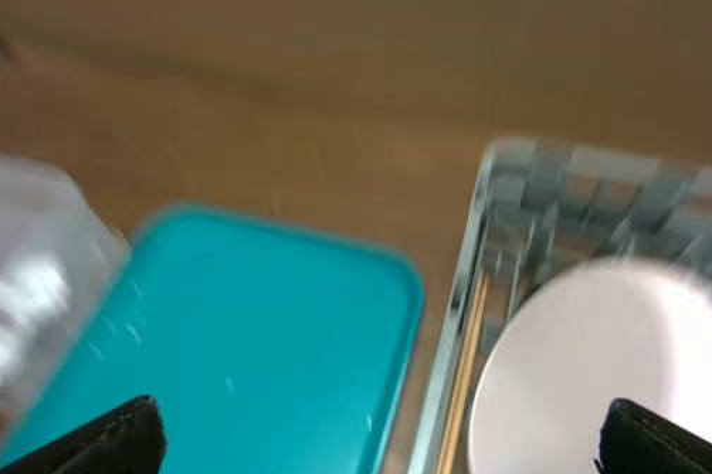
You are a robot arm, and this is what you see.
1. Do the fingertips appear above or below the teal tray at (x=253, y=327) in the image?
Below
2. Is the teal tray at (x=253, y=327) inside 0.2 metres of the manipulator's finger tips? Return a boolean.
False
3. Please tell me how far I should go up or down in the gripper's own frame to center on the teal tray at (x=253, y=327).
0.169 metres down
